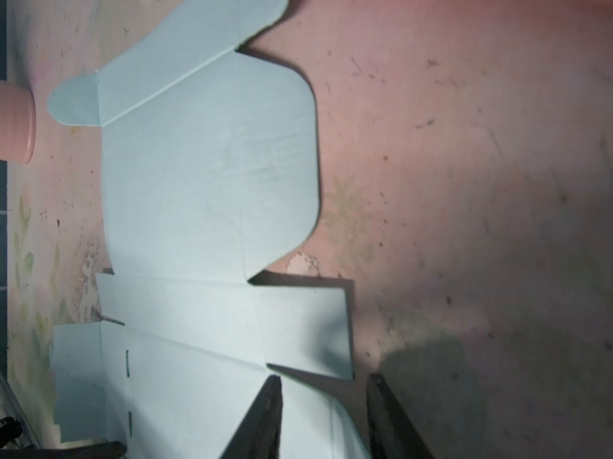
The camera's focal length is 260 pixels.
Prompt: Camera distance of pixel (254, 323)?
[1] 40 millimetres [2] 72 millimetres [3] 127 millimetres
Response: [3]

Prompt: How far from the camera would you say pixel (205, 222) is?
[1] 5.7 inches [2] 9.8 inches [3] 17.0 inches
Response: [1]

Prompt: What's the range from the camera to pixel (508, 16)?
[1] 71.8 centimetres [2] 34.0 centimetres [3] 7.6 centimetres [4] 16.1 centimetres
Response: [3]

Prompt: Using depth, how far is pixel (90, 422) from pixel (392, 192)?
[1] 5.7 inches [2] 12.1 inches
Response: [2]

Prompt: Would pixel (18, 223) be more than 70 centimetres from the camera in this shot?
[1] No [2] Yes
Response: [1]

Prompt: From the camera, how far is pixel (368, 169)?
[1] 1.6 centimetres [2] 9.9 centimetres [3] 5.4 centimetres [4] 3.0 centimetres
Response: [2]

